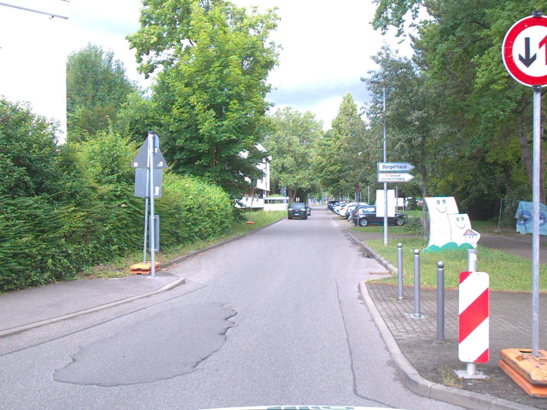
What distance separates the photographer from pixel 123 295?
9.77 metres

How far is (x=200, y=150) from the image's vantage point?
28.2m

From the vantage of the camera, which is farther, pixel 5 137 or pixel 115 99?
pixel 115 99

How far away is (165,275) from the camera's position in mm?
12078

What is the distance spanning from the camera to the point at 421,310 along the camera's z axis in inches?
325

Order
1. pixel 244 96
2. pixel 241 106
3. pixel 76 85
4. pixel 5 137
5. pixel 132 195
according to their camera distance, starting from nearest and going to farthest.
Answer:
1. pixel 5 137
2. pixel 132 195
3. pixel 244 96
4. pixel 241 106
5. pixel 76 85

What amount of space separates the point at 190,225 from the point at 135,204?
14.6 ft

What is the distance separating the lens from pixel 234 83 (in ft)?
87.2

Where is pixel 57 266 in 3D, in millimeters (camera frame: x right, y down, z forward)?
(-4154, 1131, 10711)

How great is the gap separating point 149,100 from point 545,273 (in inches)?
918

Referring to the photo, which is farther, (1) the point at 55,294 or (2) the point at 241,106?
(2) the point at 241,106

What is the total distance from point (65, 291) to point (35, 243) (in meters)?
1.01

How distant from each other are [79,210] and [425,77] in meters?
15.0

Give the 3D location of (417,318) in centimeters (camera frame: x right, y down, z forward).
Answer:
(203, 151, 773)

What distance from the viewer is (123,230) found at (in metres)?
13.6

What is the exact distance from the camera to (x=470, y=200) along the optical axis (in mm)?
41032

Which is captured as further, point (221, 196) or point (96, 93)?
point (96, 93)

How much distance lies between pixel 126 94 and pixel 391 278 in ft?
87.5

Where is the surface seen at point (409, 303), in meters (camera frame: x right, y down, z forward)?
(2.21, 1.52, 8.94)

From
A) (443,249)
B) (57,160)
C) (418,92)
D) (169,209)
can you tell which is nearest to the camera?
(57,160)

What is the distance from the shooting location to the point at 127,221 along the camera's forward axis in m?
13.9

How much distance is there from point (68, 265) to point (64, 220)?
2.83 ft

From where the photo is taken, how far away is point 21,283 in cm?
975
